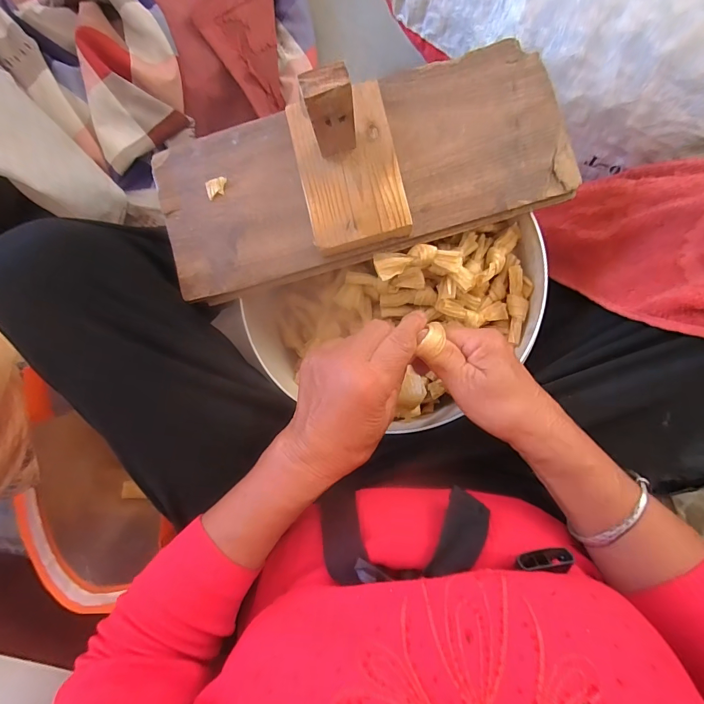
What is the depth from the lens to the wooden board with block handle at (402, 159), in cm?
32.1
